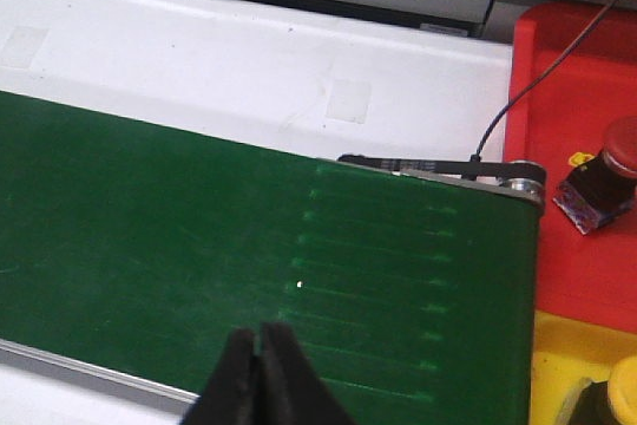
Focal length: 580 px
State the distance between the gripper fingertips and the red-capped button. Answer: 30.3 cm.
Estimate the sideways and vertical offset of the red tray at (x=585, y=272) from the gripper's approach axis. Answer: Right 20.4 cm; down 9.3 cm.
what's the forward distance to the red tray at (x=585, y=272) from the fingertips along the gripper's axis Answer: 23.8 cm.
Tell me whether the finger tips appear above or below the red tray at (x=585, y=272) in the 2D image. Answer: Below.
